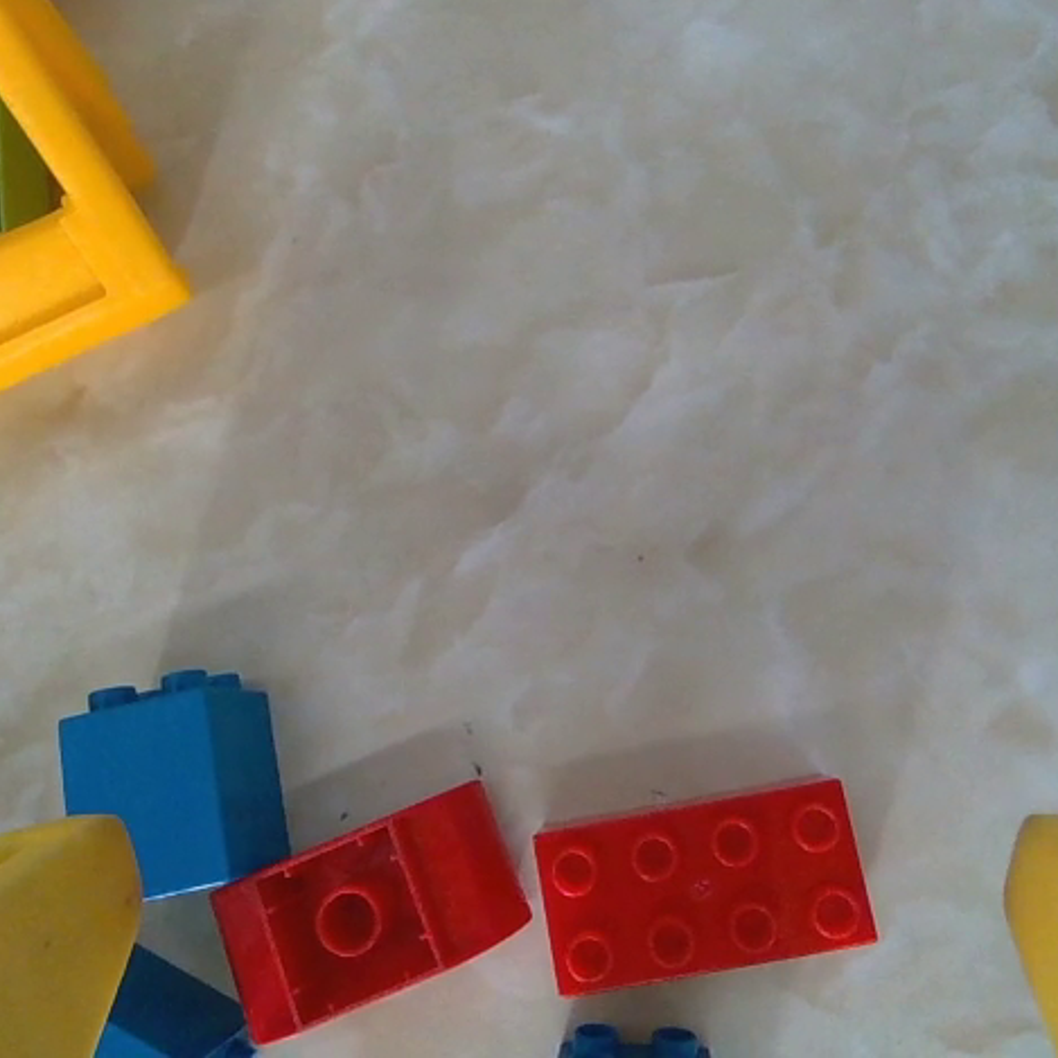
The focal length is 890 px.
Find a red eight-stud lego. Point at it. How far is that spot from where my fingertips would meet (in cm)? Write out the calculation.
Where the fingertips would meet: at (574, 861), depth ≈ 9.3 cm
Red eight-stud lego: at (704, 885), depth ≈ 17.3 cm
Forward = object depth - fingertip depth = 17.3 - 9.3 = 8.0 cm
Right of the fingertips ≈ 2.6 cm
Down from the fingertips ≈ 3.5 cm
Total distance = √(forward² + right² + down²) = √(8.0² + 2.6² + 3.5²) = 9.1 cm
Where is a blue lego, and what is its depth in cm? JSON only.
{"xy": [174, 774], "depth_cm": 17.5}
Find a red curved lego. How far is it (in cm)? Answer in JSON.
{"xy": [368, 910], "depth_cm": 17.9}
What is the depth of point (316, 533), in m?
0.217
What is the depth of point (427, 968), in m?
0.174
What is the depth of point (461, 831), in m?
0.183
